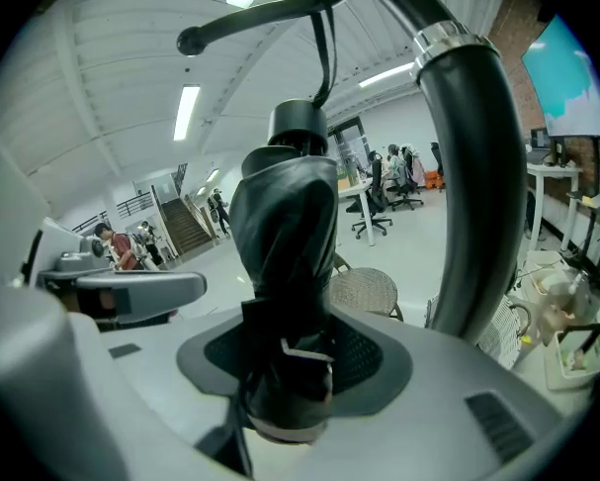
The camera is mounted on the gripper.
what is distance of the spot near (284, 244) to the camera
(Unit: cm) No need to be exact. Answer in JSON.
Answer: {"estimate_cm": 7}
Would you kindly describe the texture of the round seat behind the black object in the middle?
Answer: Woven, like wicker
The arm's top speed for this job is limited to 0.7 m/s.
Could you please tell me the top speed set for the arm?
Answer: 0.7 m/s
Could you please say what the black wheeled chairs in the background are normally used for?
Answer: Sitting at a desk
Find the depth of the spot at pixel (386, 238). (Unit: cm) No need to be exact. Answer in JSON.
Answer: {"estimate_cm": 186}
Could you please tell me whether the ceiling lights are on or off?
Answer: On
